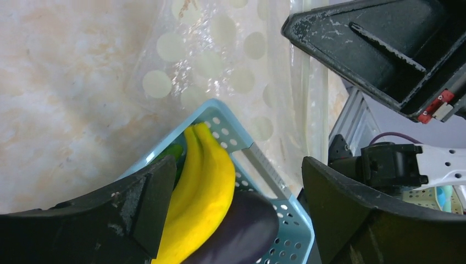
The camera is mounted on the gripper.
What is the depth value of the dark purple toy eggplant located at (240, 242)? Approx. 23.2 centimetres
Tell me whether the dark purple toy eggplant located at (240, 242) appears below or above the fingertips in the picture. Below
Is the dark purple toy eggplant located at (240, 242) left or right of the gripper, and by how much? Right: 0.4 centimetres
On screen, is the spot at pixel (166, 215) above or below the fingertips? Below
